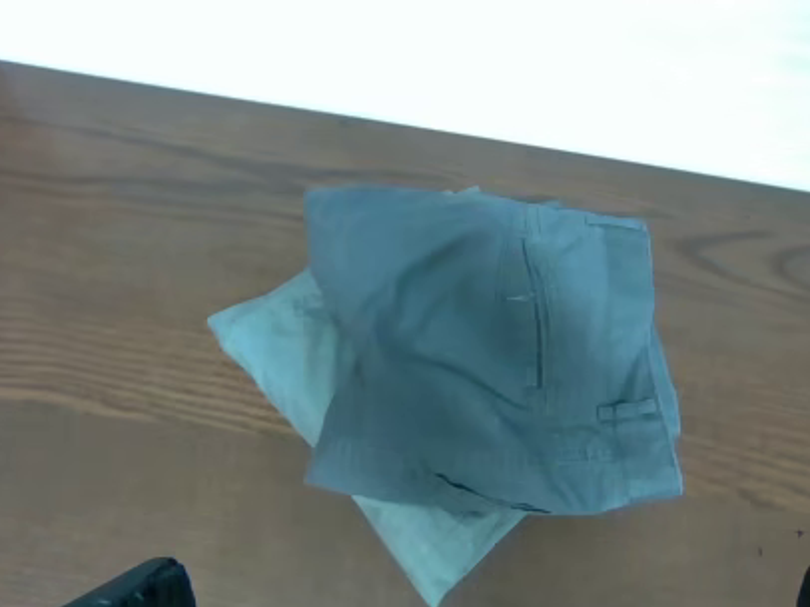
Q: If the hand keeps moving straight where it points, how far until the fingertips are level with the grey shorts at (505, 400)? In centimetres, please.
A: about 31.2 centimetres
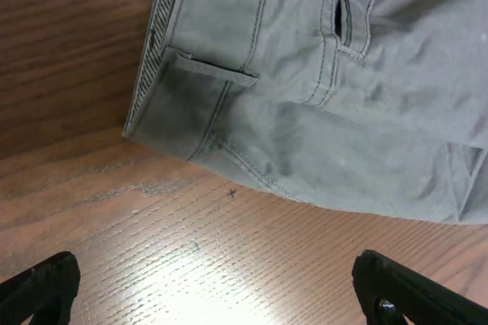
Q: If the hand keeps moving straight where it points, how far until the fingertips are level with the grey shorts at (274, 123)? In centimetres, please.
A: about 10.6 centimetres
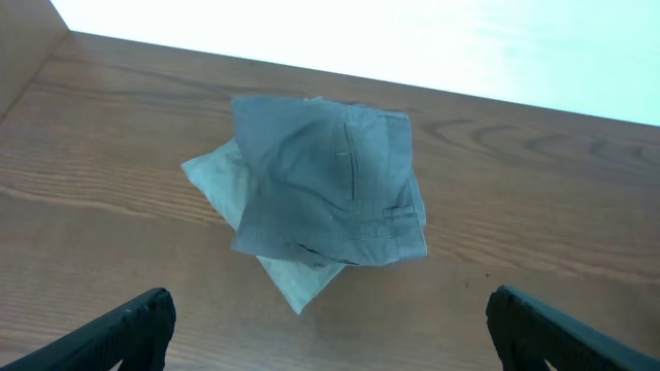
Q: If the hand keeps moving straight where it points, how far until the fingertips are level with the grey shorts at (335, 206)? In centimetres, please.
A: about 31.2 centimetres
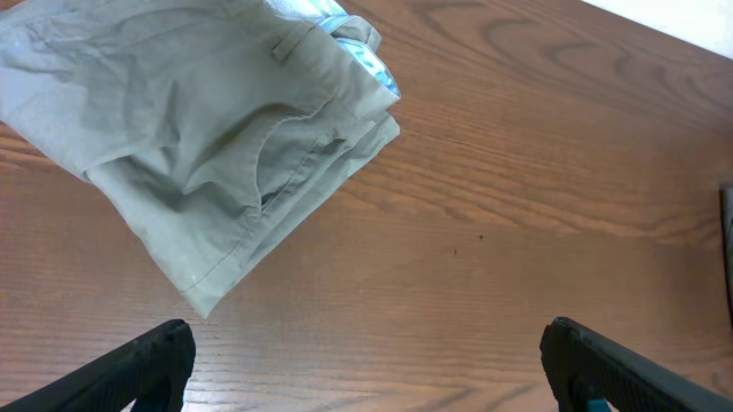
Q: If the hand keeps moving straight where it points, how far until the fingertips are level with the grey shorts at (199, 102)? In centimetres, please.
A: about 22.4 centimetres
